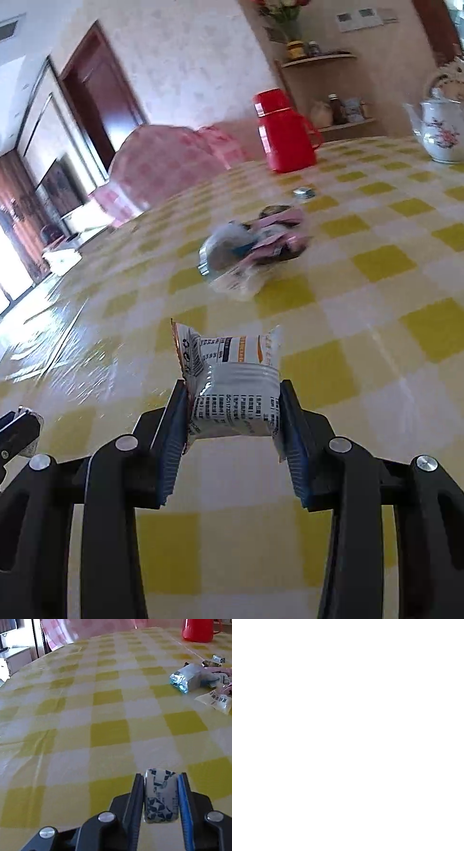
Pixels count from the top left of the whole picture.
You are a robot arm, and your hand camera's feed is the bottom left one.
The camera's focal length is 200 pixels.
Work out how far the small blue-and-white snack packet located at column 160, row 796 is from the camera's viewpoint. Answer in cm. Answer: Close to 10.9 centimetres.
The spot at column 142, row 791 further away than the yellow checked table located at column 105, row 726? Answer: no
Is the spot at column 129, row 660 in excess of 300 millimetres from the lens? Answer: yes
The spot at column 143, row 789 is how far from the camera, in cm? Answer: Around 10.9 centimetres.
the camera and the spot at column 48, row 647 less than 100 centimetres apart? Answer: no
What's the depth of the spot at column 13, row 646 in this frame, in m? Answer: Somewhere near 3.257 metres.
